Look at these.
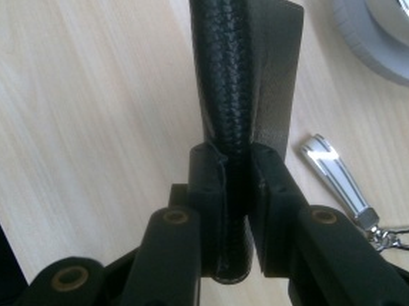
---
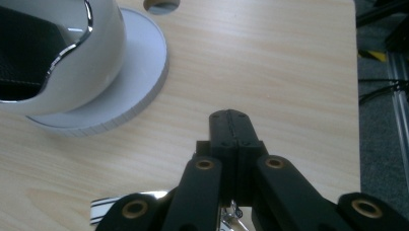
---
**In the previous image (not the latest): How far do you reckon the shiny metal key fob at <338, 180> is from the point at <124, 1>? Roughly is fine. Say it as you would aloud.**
two hundred fifteen millimetres

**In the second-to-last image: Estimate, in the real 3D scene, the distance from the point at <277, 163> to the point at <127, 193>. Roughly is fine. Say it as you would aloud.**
one hundred seventy-eight millimetres

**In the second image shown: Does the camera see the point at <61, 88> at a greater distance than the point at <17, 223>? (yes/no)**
no

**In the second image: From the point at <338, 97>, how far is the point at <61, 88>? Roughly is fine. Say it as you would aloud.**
two hundred forty-two millimetres

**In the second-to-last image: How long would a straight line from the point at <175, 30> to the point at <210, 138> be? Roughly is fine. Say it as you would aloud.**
one hundred sixty-six millimetres

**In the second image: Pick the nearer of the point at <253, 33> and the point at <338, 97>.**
the point at <338, 97>

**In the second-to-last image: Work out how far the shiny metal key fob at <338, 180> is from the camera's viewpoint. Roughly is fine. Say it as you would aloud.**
two hundred forty-five millimetres

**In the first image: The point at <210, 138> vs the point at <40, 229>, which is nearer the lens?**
the point at <210, 138>

